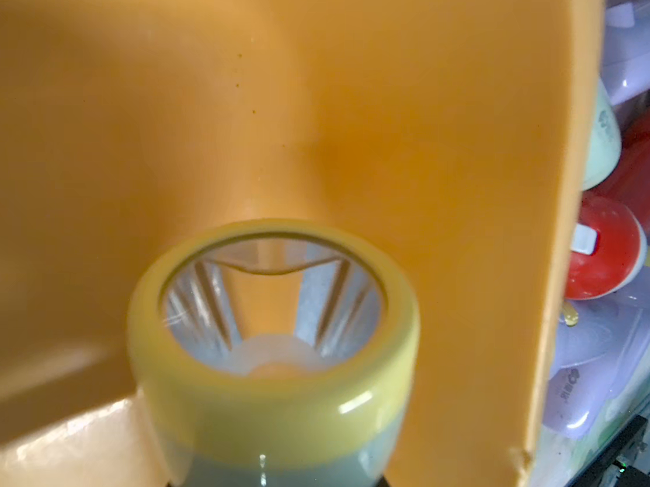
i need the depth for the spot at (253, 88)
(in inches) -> 3.8 inches
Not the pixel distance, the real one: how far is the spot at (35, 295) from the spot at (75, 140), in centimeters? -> 3.5 centimeters
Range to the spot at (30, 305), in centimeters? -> 8.3 centimeters
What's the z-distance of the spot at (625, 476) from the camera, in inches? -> 18.4 inches
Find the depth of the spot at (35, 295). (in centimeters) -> 8.3 centimeters
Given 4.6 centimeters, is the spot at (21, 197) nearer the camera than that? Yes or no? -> No
